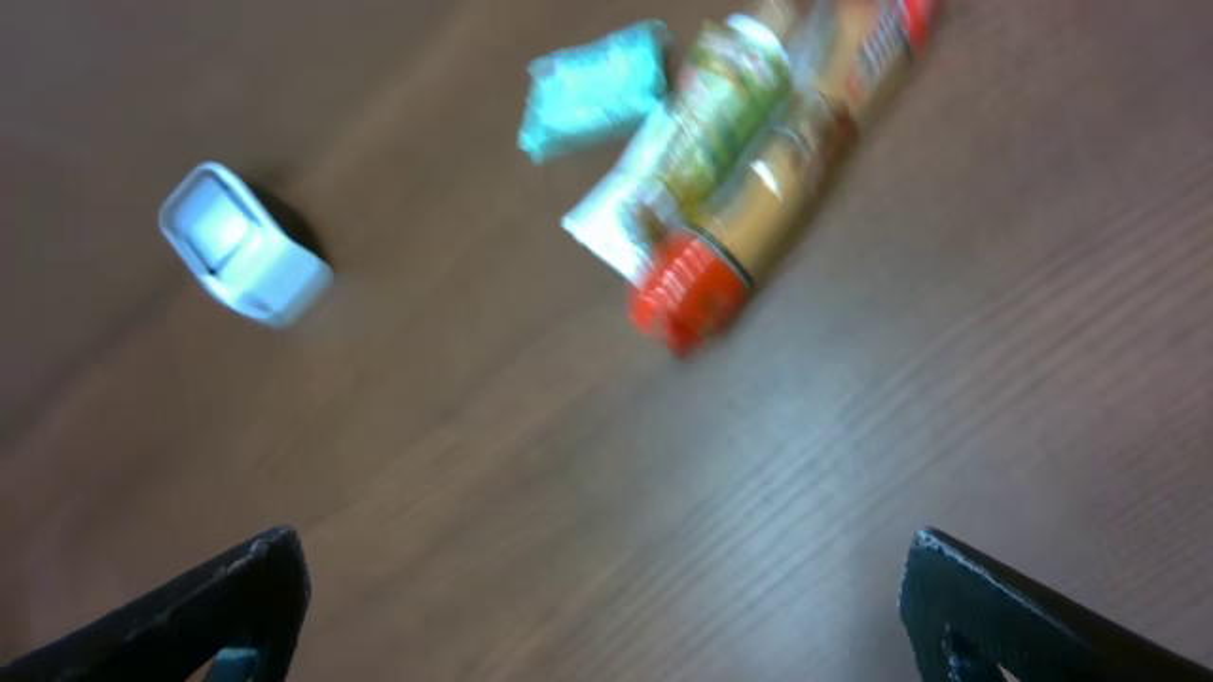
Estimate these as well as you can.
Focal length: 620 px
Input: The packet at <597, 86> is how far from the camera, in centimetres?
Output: About 47.9 cm.
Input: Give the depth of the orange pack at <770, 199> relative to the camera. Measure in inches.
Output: About 14.4 in.
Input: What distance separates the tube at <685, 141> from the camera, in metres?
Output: About 0.361 m.
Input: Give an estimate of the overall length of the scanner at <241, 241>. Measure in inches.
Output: About 6.2 in.
